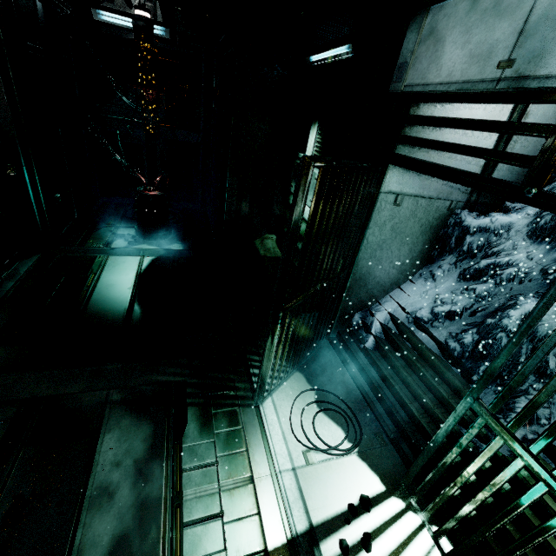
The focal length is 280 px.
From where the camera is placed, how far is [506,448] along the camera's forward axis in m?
2.86

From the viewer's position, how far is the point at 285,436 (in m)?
3.29

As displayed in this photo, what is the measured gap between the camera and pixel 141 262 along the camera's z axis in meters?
6.07

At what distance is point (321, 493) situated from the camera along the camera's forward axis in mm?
2844

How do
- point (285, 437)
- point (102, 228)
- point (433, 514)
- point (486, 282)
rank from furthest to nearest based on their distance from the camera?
point (102, 228)
point (486, 282)
point (285, 437)
point (433, 514)

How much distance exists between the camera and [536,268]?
3270 mm

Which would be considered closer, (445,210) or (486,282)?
(486,282)

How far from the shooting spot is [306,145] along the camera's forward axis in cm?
537

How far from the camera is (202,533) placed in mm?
2426

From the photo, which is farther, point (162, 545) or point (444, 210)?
point (444, 210)

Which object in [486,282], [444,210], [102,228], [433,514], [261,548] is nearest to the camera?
[261,548]

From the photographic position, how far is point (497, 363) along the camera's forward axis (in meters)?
2.09

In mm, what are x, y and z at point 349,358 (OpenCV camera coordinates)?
(1171, 1313, 4543)

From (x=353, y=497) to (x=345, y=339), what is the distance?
224 centimetres

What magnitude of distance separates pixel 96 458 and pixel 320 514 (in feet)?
7.44

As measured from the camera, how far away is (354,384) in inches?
163

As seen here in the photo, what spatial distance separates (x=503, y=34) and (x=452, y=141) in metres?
1.75

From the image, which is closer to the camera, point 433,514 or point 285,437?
point 433,514

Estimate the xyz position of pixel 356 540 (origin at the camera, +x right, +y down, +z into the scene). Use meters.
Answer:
(0.73, 2.42, 2.56)

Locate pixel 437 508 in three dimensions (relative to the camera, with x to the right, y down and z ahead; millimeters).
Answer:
(1483, 2146, 2586)

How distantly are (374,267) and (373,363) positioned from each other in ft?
4.84

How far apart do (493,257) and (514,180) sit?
148 cm

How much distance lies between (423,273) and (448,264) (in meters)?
0.42
